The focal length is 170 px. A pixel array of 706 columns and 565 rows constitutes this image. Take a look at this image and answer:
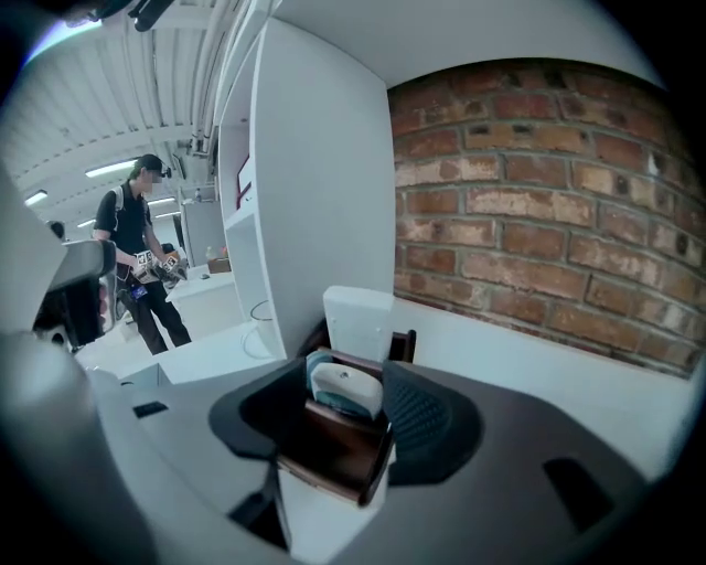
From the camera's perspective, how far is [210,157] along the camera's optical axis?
2.020m

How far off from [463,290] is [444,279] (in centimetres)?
4.6

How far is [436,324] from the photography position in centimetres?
26.5

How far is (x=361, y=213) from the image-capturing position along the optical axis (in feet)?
0.692

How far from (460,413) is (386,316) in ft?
0.262

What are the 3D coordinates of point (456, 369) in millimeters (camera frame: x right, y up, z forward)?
(191, -148, 230)

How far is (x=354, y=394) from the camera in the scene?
101 millimetres

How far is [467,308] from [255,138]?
414mm

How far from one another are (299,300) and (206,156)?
3.520 metres

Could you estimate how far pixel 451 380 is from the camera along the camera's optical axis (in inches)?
2.45

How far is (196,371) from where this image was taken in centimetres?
23.8

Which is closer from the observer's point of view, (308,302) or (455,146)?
(308,302)

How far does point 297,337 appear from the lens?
0.586 feet

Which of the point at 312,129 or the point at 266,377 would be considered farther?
the point at 312,129

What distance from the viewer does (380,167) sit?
220mm

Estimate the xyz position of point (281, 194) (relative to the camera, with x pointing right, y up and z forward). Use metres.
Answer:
(-0.055, 0.078, 0.135)

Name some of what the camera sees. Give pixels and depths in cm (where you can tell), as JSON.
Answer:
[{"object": "white block", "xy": [360, 321], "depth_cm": 12.8}, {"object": "white-teal gadget", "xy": [345, 387], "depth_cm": 10.4}, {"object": "box", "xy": [330, 448]}]

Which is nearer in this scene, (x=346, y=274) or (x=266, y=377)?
(x=266, y=377)
